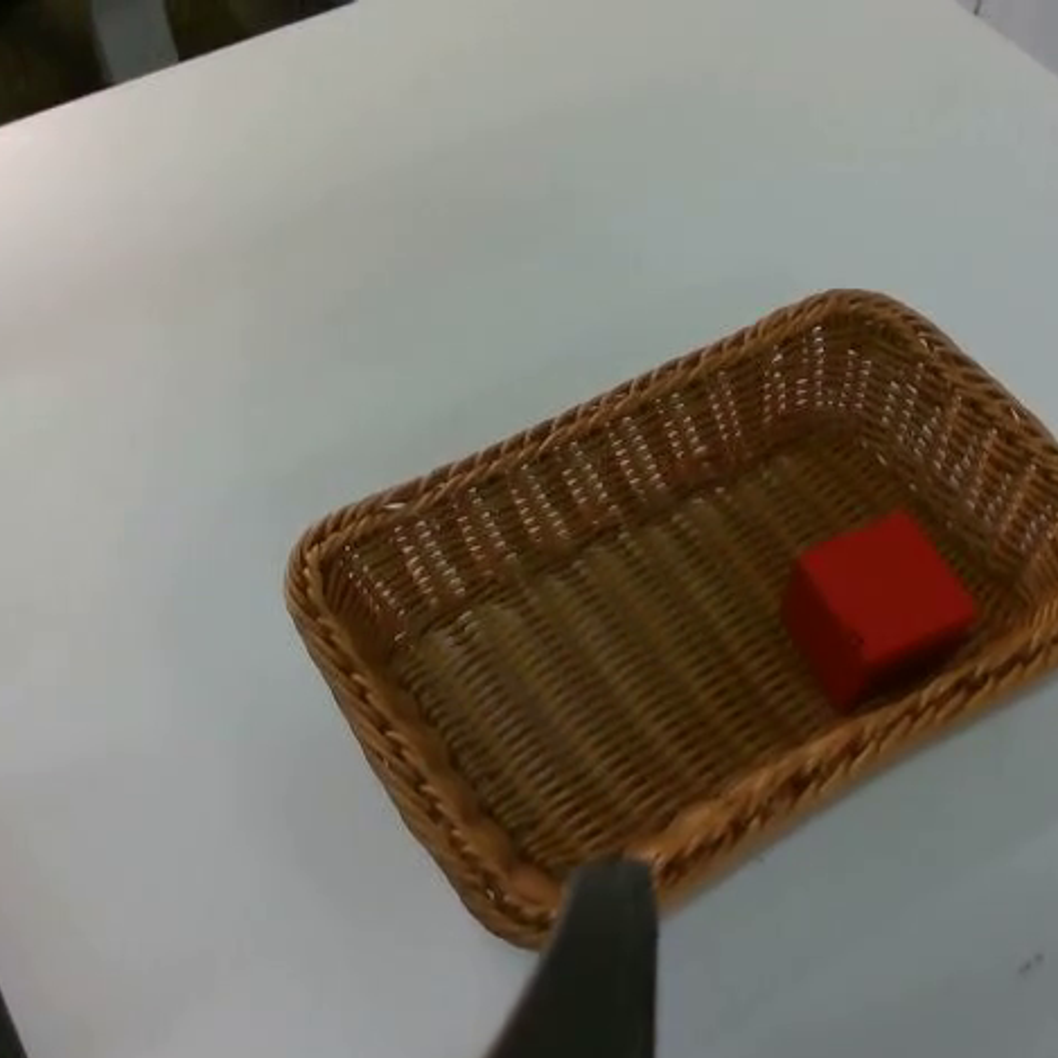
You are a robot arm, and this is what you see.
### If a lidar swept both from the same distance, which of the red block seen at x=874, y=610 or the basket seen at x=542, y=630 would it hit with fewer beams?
The red block

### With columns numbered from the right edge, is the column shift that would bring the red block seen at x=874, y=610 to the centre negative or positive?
Positive

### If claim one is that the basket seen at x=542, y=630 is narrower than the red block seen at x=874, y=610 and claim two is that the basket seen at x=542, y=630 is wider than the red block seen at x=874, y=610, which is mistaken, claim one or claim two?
Claim one

